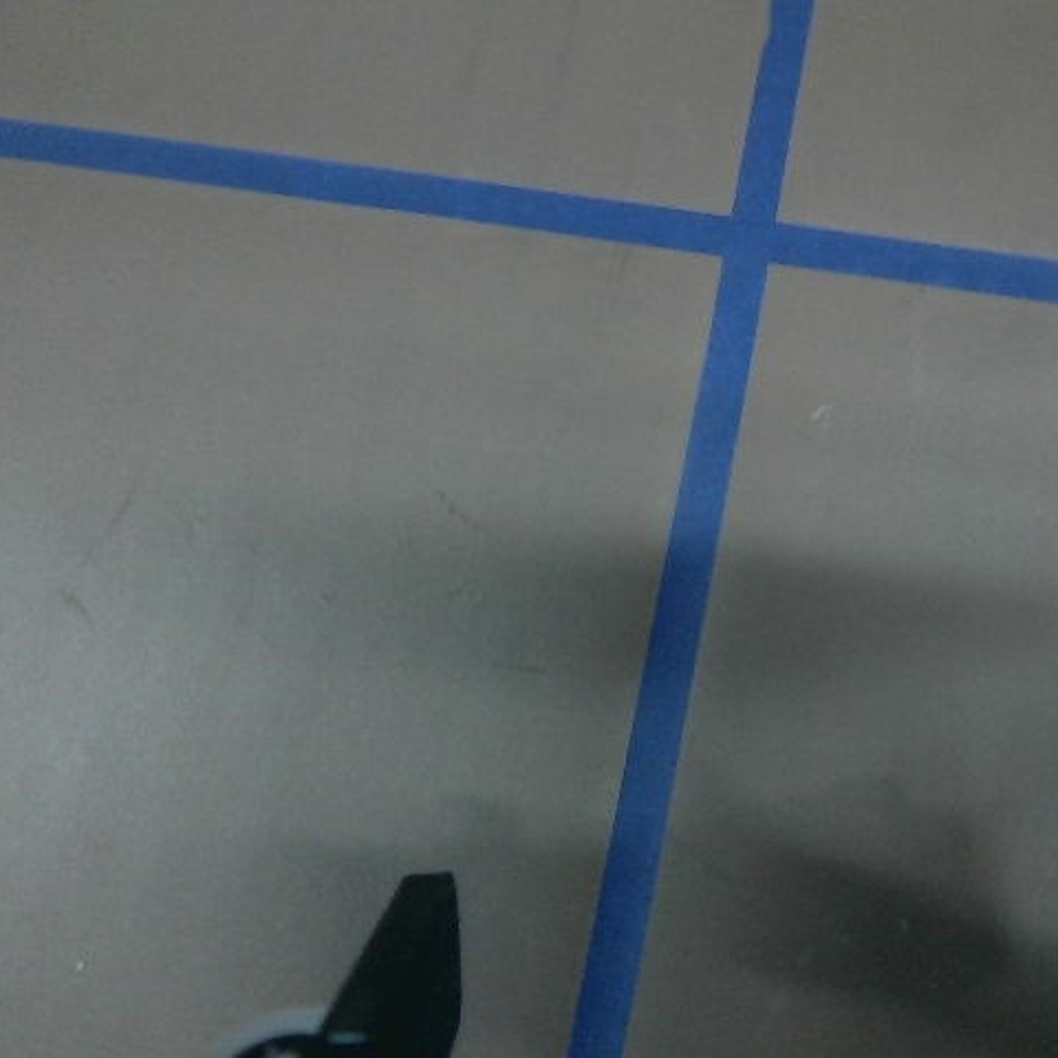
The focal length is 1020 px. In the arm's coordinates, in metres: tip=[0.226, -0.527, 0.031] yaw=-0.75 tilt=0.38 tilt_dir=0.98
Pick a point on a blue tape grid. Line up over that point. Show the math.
Blue tape grid: at (748, 241)
Going straight down, the gripper lands at: (762, 883)
Gap right in the picture ≈ 0.001 m
Gap up in the picture ≈ 0.135 m
Picture right, in the arm's axes = (cos(yaw), sin(yaw)) = (cos(-0.75), sin(-0.75)) = (0.732, -0.682)
Picture up, in the arm's axes = (-sin(yaw), cos(yaw)) = (0.682, 0.732)
Move = gap right × picture right + gap up × picture up = 0.001 × (0.732, -0.682) + 0.135 × (0.682, 0.732) = (0.093, 0.098) m
New position = tip + move = (0.226, -0.527) + (0.093, 0.098) = (0.319, -0.429) m
Distance to move = √(0.093² + 0.098²) = 0.135 m
Lined up already (within 0.02 m)? 0.135 ≥ 0.02, so no
